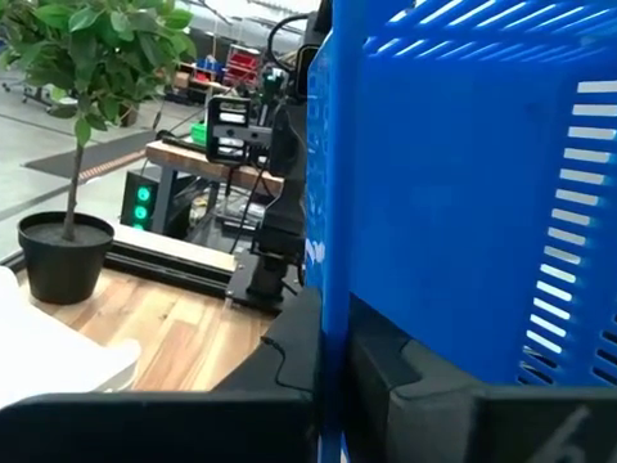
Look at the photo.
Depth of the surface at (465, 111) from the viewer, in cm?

18.7 cm

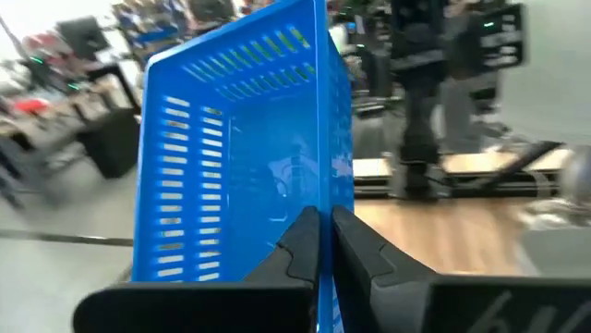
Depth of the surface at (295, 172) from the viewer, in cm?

17.4 cm

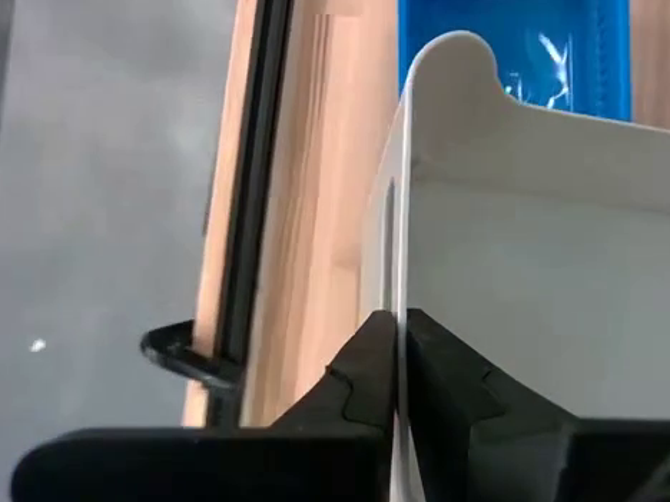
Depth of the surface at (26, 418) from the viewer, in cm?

147.0 cm

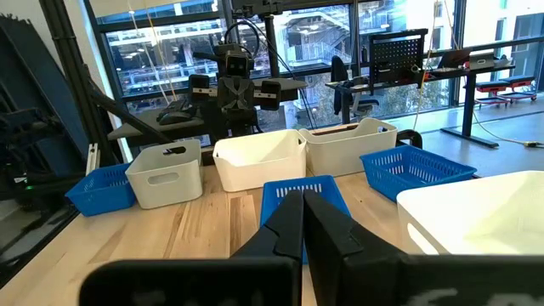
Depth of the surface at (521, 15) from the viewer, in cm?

381.6 cm

